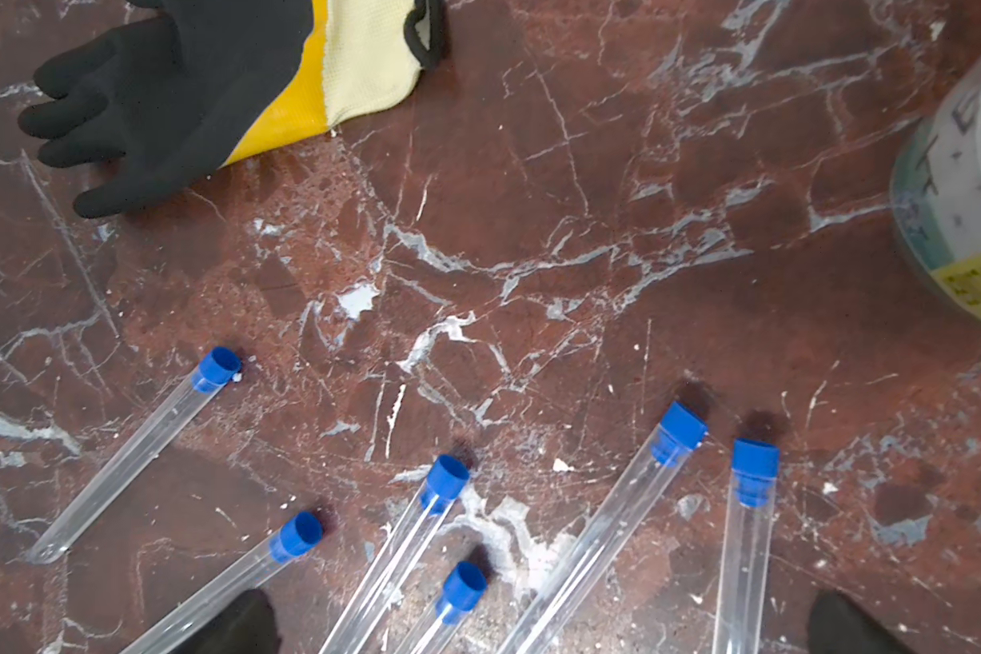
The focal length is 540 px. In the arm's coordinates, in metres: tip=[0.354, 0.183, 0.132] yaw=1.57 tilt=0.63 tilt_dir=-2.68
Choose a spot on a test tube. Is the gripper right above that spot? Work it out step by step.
Test tube: at (679, 430)
Spot straight below the gripper: (636, 477)
Gap right in the image ≈ 0.017 m
Gap up in the image ≈ 0.018 m
Image right, in the arm's axes = (cos(yaw), sin(yaw)) = (cos(1.57), sin(1.57)) = (0.001, 1.000)
Image up, in the arm's axes = (-sin(yaw), cos(yaw)) = (-1.000, 0.001)
Move = gap right * image right + gap up * image up = 0.017 * (0.001, 1.000) + 0.018 * (-1.000, 0.001) = (-0.018, 0.017) m
Goal = tip + move = (0.354, 0.183) + (-0.018, 0.017) = (0.336, 0.200) m
Length of the move = sqrt((-0.018)^2 + 0.017^2) = 0.025 m
Lined up (within 0.02 m)? 0.025 >= 0.02, so no
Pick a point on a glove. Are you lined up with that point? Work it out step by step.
Glove: at (285, 44)
Spot straight below the gripper: (636, 477)
Gap right in the image ≈ -0.160 m
Gap up in the image ≈ 0.180 m
Image right, in the arm's axes = (cos(yaw), sin(yaw)) = (cos(1.57), sin(1.57)) = (0.001, 1.000)
Image up, in the arm's axes = (-sin(yaw), cos(yaw)) = (-1.000, 0.001)
Move = gap right * image right + gap up * image up = -0.160 * (0.001, 1.000) + 0.180 * (-1.000, 0.001) = (-0.180, -0.160) m
Goal = tip + move = (0.354, 0.183) + (-0.180, -0.160) = (0.174, 0.023) m
Length of the move = sqrt((-0.180)^2 + (-0.160)^2) = 0.241 m
Lined up (within 0.02 m)? 0.241 >= 0.02, so no
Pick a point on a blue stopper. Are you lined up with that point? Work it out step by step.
Blue stopper: at (301, 530)
Spot straight below the gripper: (636, 477)
Gap right in the image ≈ -0.149 m
Gap up in the image ≈ -0.030 m
Image right, in the arm's axes = (cos(yaw), sin(yaw)) = (cos(1.57), sin(1.57)) = (0.001, 1.000)
Image up, in the arm's axes = (-sin(yaw), cos(yaw)) = (-1.000, 0.001)
Move = gap right * image right + gap up * image up = -0.149 * (0.001, 1.000) + (-0.030) * (-1.000, 0.001) = (0.030, -0.149) m
Goal = tip + move = (0.354, 0.183) + (0.030, -0.149) = (0.384, 0.034) m
Length of the move = sqrt(0.030^2 + (-0.149)^2) = 0.152 m
Lined up (within 0.02 m)? 0.152 >= 0.02, so no
